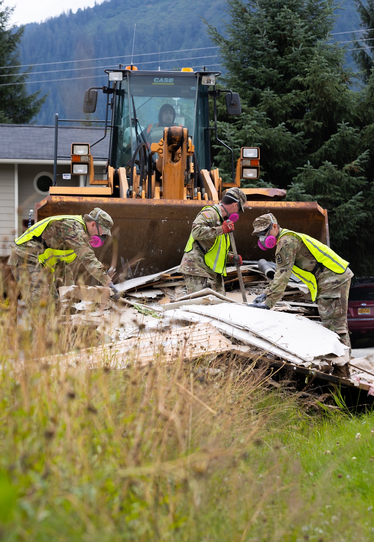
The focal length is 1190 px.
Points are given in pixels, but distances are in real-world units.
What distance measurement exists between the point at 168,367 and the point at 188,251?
18.3 ft

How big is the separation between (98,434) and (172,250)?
10609mm

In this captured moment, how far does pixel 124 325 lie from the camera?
11.7 meters

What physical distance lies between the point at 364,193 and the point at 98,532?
2034 centimetres

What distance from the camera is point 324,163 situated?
75.7ft

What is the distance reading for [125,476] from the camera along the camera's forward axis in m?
4.61

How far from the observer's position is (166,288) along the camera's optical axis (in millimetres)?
14977

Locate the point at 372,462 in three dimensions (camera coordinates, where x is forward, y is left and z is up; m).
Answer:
(7.43, -1.15, -1.19)

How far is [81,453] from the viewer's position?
178 inches

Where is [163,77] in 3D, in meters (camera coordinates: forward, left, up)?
(17.03, 0.33, 2.76)

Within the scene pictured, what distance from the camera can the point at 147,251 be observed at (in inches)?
611

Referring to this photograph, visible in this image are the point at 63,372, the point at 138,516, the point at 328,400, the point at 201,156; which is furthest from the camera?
the point at 201,156

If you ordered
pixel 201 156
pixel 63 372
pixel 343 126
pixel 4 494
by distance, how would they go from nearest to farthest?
pixel 4 494 < pixel 63 372 < pixel 201 156 < pixel 343 126

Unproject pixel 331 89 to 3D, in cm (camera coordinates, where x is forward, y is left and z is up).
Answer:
(2339, -283, 355)

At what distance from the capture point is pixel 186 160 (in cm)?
1602

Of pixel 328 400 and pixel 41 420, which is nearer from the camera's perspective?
pixel 41 420

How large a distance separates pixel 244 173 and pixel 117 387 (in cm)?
1114

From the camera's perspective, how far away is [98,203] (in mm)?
14680

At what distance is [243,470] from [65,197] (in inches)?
340

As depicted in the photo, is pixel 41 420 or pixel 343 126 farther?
pixel 343 126

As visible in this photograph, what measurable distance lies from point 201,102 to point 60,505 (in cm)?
1343

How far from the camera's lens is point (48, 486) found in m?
4.26

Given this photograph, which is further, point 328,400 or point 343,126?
point 343,126
